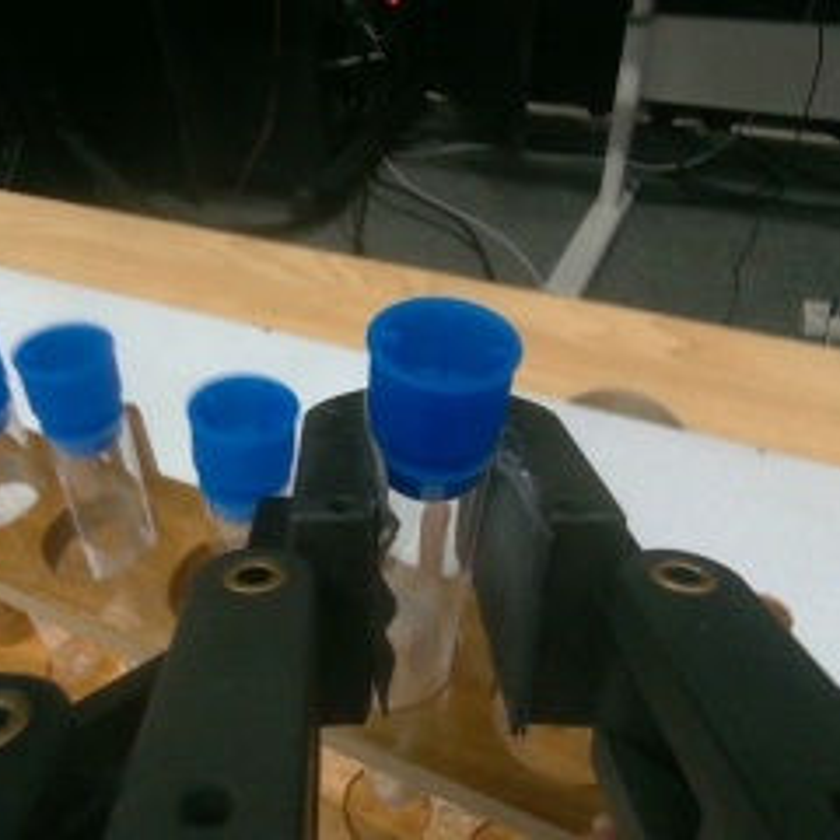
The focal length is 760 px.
the blue cap near x=446, y=344, width
~12 millimetres.

Work out how long the blue cap near x=446, y=344 is.
~19 millimetres.

How far back from the lens is the blue cap near x=446, y=344?
~69 millimetres.

